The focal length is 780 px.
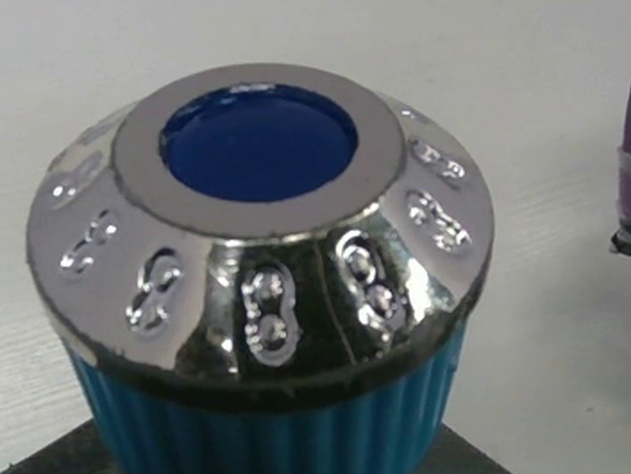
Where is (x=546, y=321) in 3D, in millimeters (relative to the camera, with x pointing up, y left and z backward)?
(-48, -132, -442)

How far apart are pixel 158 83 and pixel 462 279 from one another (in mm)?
390

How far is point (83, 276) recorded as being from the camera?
6.8cm

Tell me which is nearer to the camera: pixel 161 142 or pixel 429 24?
pixel 161 142

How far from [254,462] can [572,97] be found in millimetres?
462

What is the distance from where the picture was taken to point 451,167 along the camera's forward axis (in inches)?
3.00

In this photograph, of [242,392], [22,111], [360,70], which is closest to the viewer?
[242,392]

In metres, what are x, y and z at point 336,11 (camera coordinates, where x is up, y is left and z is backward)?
(0.135, -0.013, -0.471)

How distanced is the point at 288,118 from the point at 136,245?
0.021 m

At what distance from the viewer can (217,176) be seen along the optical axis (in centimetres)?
7.5

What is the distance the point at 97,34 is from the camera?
43.6cm

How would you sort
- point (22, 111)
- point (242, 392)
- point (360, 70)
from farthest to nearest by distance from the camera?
point (360, 70), point (22, 111), point (242, 392)

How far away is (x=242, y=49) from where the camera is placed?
452 millimetres

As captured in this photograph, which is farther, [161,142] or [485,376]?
[485,376]

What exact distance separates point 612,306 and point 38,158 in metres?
0.334

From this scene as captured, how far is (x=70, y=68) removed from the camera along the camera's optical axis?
0.428m

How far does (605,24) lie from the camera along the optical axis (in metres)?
0.507

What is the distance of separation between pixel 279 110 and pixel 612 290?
0.418 m

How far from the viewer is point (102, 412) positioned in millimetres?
74

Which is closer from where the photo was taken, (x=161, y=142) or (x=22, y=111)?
(x=161, y=142)

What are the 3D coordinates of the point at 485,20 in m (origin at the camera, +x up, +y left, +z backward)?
(0.135, -0.106, -0.490)

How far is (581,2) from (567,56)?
42 millimetres

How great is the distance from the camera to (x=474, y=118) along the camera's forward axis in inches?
18.47
